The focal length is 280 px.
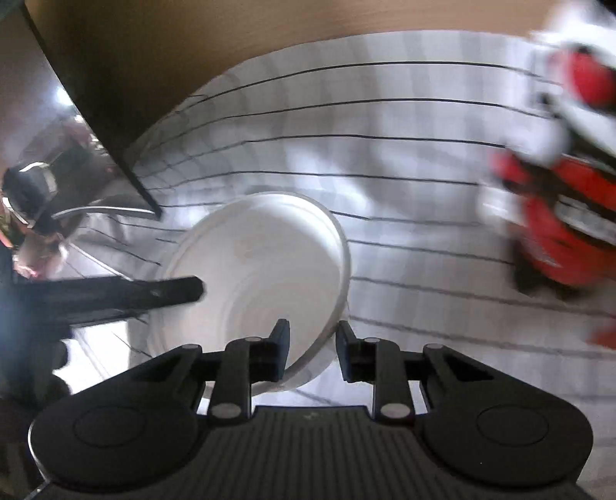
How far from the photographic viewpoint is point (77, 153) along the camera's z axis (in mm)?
247

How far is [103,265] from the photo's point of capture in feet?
1.265

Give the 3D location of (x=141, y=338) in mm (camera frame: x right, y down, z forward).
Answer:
(-213, 101, 307)

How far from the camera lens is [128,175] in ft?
0.798

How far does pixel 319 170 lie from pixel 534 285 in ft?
0.752

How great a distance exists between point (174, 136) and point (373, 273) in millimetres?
302

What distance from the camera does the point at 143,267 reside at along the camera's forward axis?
1.114 ft

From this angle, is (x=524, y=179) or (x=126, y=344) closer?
(x=524, y=179)

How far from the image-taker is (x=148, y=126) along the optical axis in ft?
1.073

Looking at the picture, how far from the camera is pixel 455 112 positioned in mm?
211

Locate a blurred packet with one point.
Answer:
(558, 239)

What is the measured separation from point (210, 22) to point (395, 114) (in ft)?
0.689

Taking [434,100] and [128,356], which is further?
[128,356]

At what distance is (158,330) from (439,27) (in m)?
0.306

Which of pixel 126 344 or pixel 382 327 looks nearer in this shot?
pixel 382 327

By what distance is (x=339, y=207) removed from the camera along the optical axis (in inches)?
10.55

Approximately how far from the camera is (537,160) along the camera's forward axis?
11.2 centimetres

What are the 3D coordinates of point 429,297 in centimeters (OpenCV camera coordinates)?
(10.5, 3.4, 23.8)
